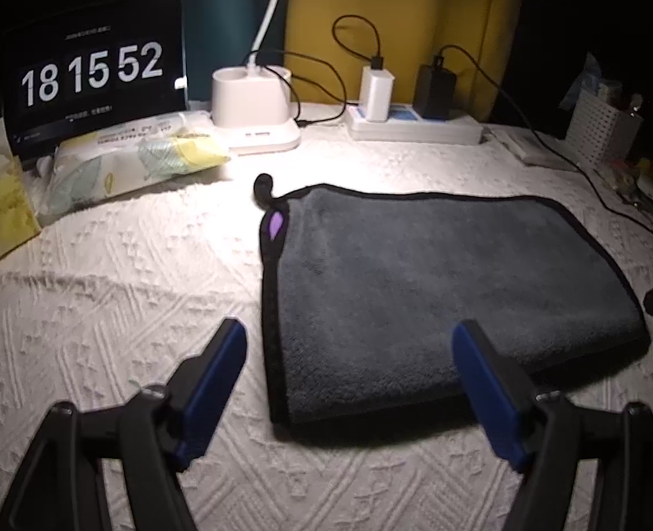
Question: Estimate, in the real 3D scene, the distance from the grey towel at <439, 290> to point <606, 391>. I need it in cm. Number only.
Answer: 15

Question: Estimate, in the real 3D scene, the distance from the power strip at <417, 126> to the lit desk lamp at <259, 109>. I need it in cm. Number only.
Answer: 19

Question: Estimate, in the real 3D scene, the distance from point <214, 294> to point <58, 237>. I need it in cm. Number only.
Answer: 16

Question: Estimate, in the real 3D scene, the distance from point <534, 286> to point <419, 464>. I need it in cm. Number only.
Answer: 16

